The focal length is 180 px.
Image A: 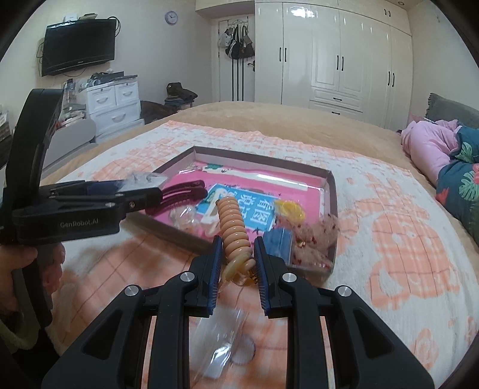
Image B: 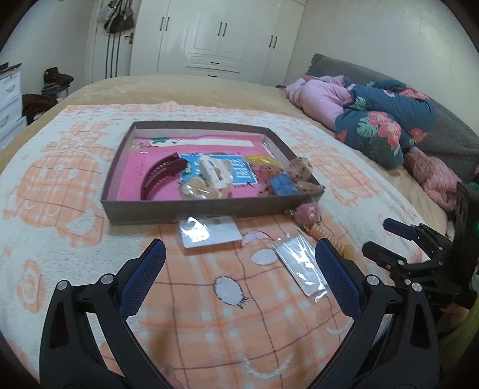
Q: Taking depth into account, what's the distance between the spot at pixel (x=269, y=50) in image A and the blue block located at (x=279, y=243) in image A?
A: about 276.7cm
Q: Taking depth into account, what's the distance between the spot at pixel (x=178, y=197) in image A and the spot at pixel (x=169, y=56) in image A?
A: about 260.7cm
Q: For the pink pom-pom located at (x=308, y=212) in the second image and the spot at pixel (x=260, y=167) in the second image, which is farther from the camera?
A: the spot at pixel (x=260, y=167) in the second image
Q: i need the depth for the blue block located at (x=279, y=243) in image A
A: about 18.1cm
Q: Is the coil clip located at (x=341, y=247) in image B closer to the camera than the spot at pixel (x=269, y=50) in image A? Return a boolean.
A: true
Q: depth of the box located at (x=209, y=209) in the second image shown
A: about 20.7cm
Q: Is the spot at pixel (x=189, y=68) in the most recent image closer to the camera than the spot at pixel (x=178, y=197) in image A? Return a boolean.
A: false
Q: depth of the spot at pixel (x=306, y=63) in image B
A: about 208.8cm
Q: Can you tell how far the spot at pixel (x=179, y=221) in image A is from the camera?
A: about 21.7cm
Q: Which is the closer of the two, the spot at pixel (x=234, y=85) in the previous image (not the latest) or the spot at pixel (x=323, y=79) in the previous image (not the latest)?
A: the spot at pixel (x=323, y=79) in the previous image (not the latest)
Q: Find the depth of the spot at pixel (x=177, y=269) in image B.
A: about 16.0cm
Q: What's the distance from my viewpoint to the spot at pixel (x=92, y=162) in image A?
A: about 43.0cm
